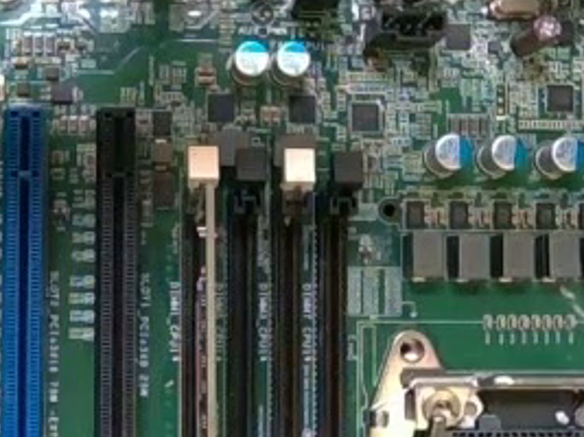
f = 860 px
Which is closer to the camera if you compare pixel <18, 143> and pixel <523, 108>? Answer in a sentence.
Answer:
When pixel <18, 143> and pixel <523, 108> are compared by distance to the camera, the closer is pixel <18, 143>.
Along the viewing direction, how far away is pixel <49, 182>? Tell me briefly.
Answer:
Pixel <49, 182> has a depth from the camera of 7.6 inches.
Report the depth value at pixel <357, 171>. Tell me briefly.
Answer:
Pixel <357, 171> is at a depth of 7.4 inches.
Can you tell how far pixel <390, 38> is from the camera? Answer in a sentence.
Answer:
Seen from the camera, pixel <390, 38> lies at a depth of 8.2 inches.
